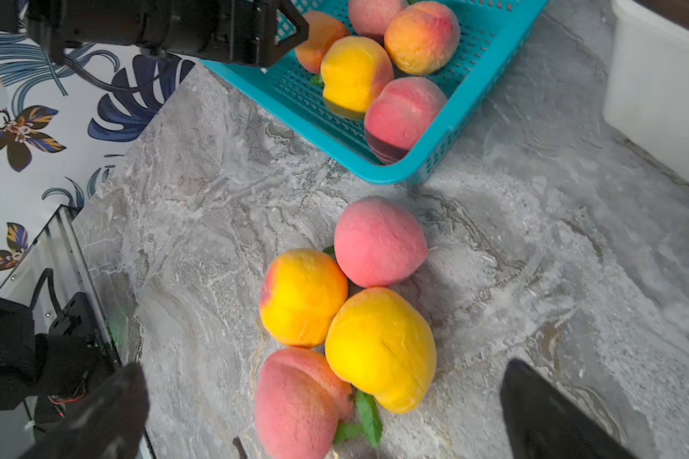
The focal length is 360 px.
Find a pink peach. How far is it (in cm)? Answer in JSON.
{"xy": [302, 397], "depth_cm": 26.2}
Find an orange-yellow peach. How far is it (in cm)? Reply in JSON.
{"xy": [424, 31], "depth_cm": 34.8}
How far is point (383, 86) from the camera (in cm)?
36.3
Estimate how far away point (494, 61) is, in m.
0.258
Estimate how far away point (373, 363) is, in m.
0.244
